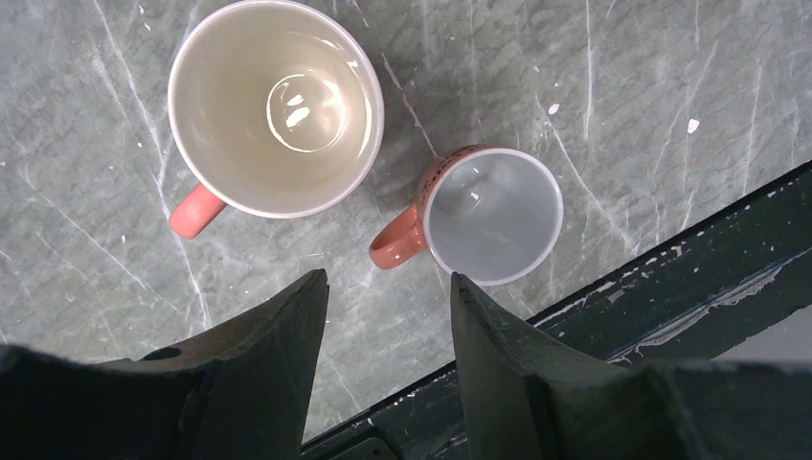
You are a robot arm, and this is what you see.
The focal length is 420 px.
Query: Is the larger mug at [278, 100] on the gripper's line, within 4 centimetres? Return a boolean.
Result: False
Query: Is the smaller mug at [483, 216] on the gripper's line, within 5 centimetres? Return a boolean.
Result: False
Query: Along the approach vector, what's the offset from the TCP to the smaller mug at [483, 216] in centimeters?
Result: 10.1
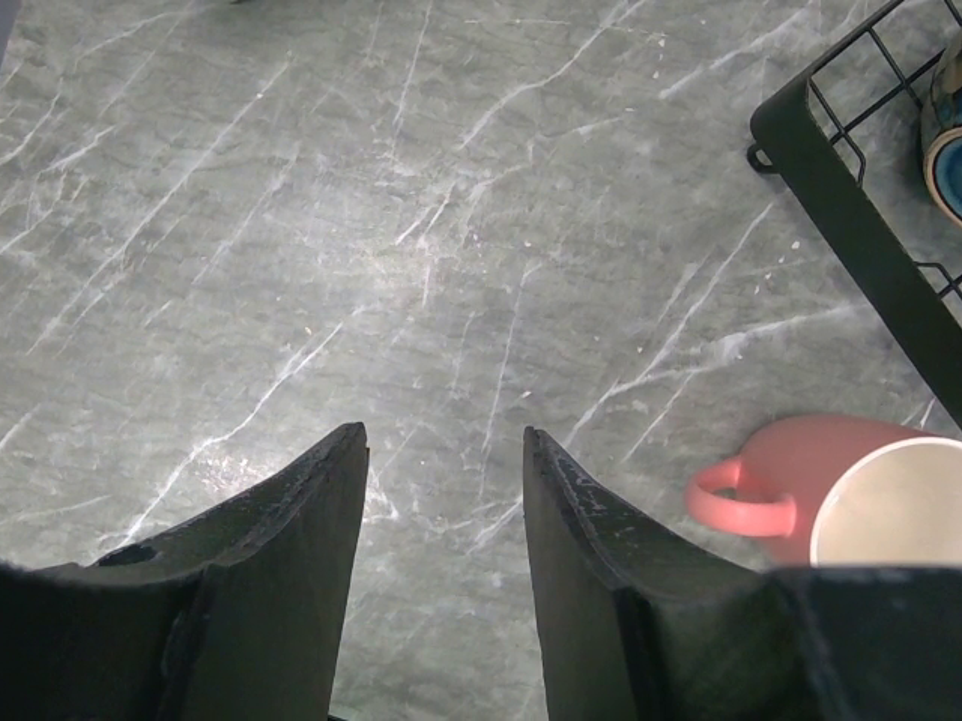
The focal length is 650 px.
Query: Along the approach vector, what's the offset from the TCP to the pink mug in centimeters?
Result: 7.4
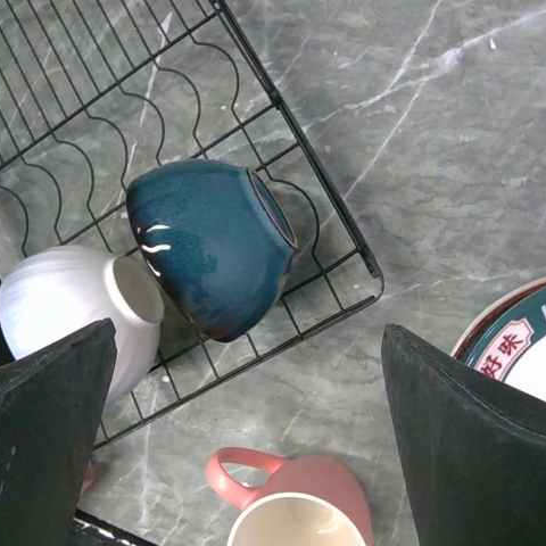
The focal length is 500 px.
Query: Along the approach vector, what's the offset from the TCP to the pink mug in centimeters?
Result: 1.8
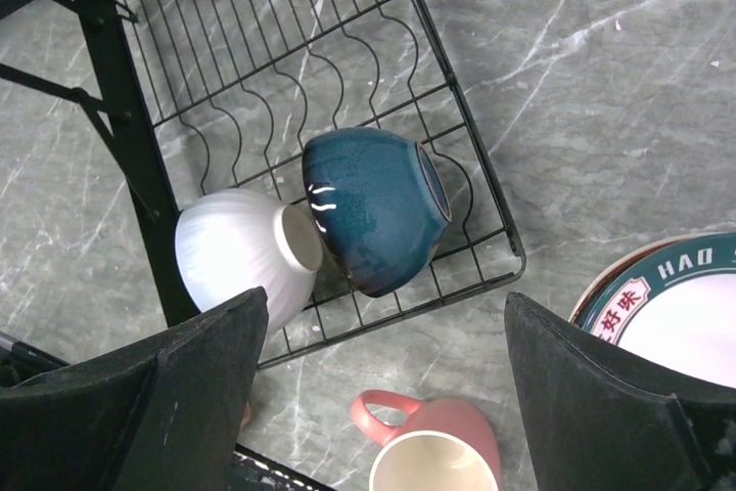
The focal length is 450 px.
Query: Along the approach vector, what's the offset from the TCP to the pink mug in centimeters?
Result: 1.9
